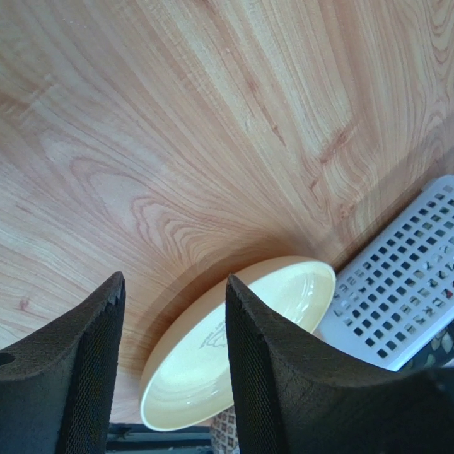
**Question:** Along the gripper's pointing direction, would the yellow plate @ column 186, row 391 lie beyond a 0.8 in advance?
**Answer:** yes

